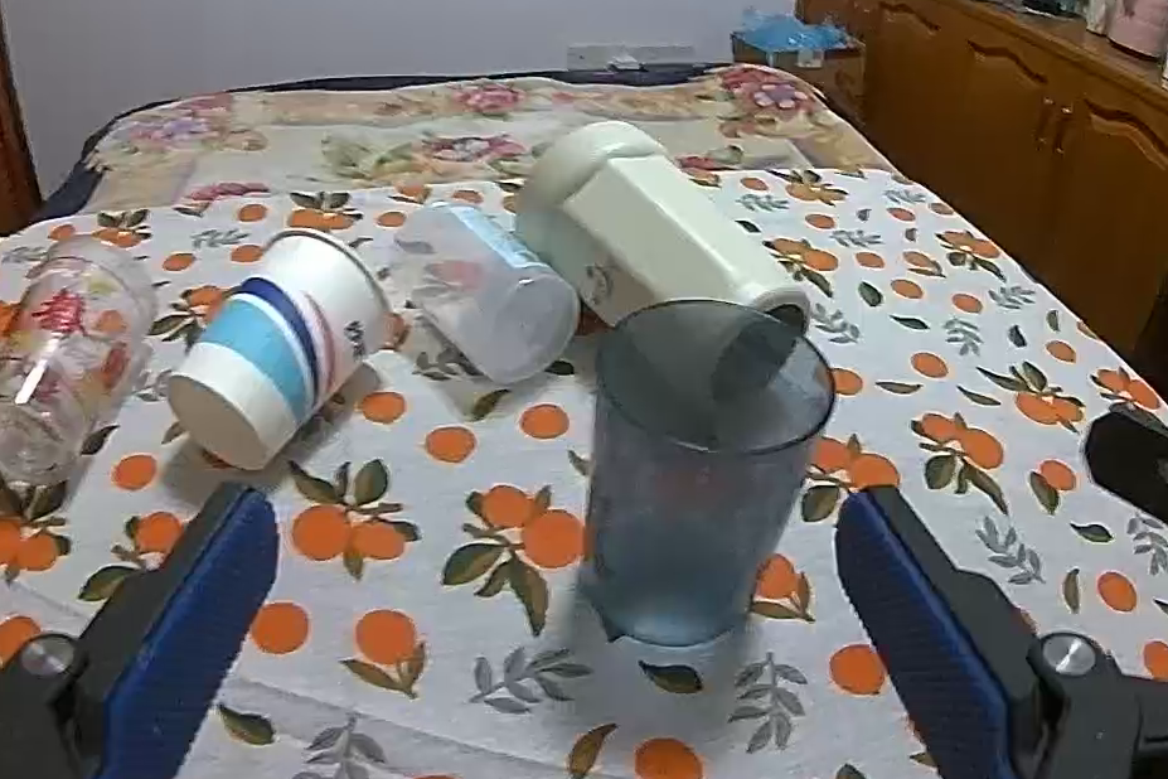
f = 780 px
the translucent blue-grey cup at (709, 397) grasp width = 5.7 cm.
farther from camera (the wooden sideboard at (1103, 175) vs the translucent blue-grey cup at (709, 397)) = The wooden sideboard.
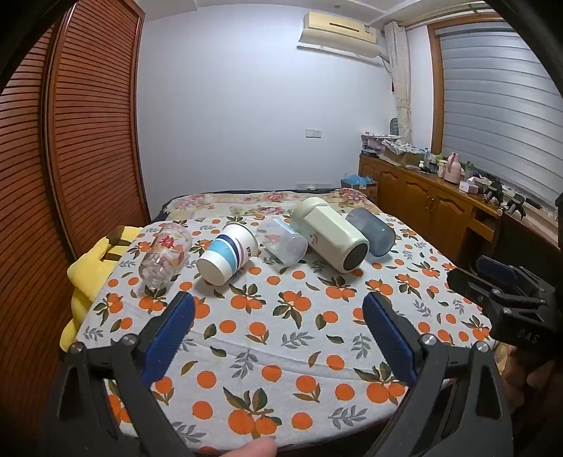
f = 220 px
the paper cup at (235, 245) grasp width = 5.6 cm.
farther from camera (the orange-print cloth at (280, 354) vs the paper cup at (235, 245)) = The paper cup.
